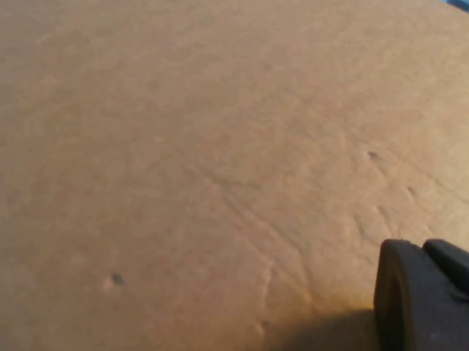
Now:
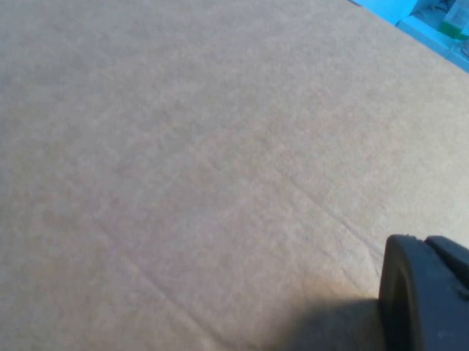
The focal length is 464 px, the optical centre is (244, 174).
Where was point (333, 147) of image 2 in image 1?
[325, 71]
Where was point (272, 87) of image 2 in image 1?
[277, 33]
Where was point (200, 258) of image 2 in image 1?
[217, 140]
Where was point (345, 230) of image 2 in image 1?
[328, 123]
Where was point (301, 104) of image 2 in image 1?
[300, 43]
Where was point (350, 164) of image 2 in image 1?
[338, 81]
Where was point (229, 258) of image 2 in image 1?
[238, 141]
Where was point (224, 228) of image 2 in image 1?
[235, 123]
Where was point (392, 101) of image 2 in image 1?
[382, 35]
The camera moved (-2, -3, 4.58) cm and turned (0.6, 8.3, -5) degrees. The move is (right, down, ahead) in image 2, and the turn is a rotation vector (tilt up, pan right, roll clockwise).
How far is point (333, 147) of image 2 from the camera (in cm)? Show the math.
Match in image 1: (325, 71)
Lens distortion: small
With the camera's turn undone = (325, 71) rotated by (-0.6, -8.3, 5) degrees = (265, 82)
Parallax in x = 265 - 333 = -68 px
Pixels from centre = 265 - 244 = 21 px
Depth = (focal length · move right - pixels from centre · move ahead) / parallax = (464 · (-2) - 21 · 4.58) / (-68) = (-928 - 96.18) / (-68) = -1024.18 / (-68) = 15.1 cm
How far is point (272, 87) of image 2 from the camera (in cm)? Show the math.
Match in image 1: (277, 33)
Lens distortion: small
With the camera's turn undone = (277, 33) rotated by (-0.6, -8.3, 5) degrees = (222, 39)
Parallax in x = 222 - 272 = -50 px
Pixels from centre = 222 - 244 = -22 px
Depth = (focal length · move right - pixels from centre · move ahead) / parallax = (464 · (-2) - (-22) · 4.58) / (-50) = (-928 - (-100.76)) / (-50) = -827.24 / (-50) = 16.5 cm
